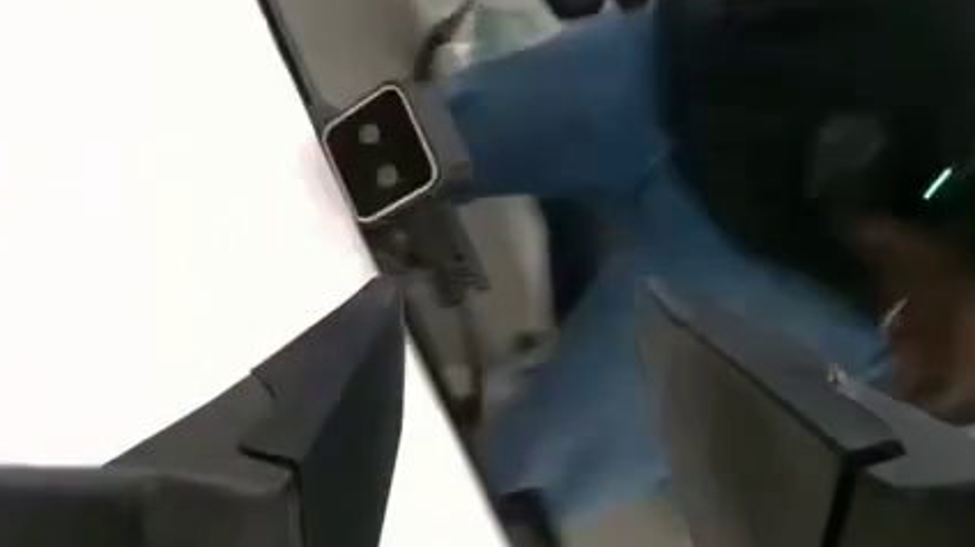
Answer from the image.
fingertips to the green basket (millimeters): no green basket visible
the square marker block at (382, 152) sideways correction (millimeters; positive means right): -40
